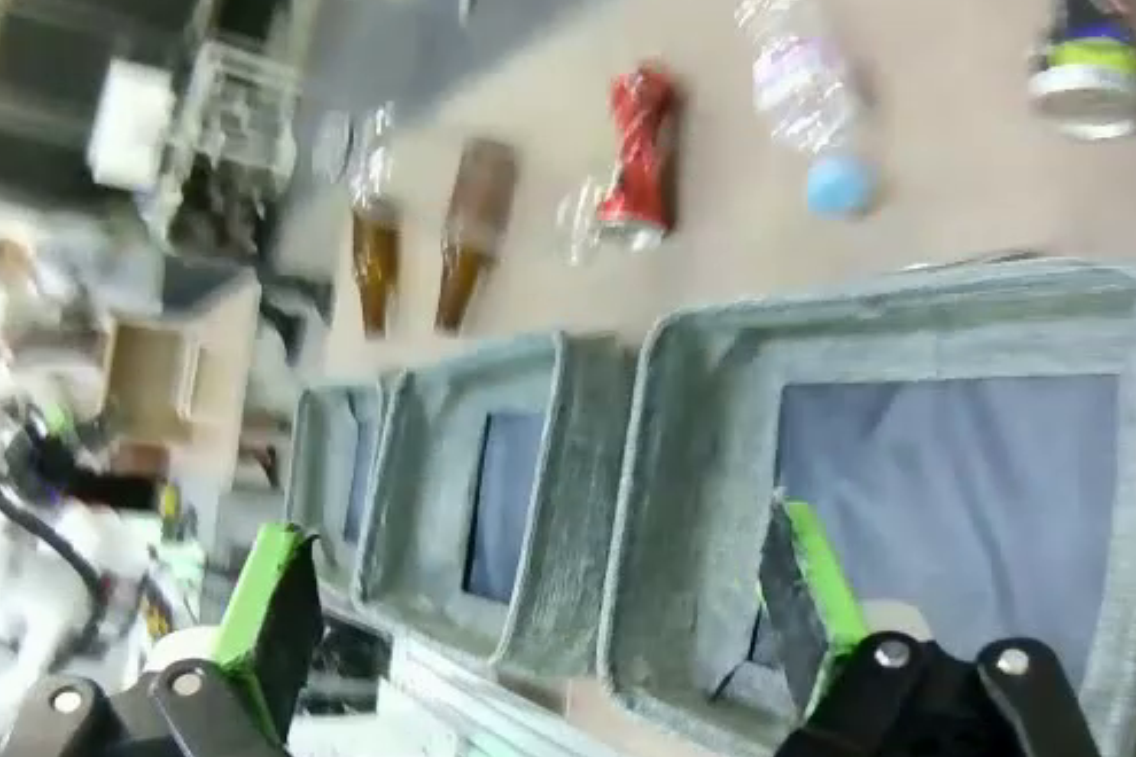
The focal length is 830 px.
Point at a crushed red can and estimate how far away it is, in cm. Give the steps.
Position in the image: (639, 207)
Edge pixels: (631, 249), (655, 65)
Size in pixels = √((655 - 631)² + (249 - 65)²) = 186 px
Real size ≈ 13.9 cm
Distance = focal length × real size / size in pixels = 830 × 13.9 / 186 = 62.0 cm
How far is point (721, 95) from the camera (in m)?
0.572
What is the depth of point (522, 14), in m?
2.832
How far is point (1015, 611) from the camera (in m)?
0.308
